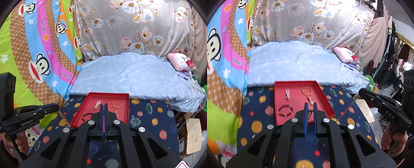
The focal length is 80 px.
What's the additional depth of the point at <106, 58> compared with the point at <117, 85>? Give it in m. Leave out the unit.
=> 0.518
Determine whether the point at <149, 34> is positioned at a distance of less than 0.36 m from the camera. Return a boolean.
=> False
If I'm looking through this camera, how far away is the point at <59, 43>? Give it in m. Leave out the unit.
=> 0.647
Compute the norm of the vector from the point at <106, 58> to the point at <138, 35>. Give it in m. Leave out the unit.
=> 0.554
The point at <62, 46> or the point at <148, 45>: which one is nearer the camera?
=> point at <62, 46>
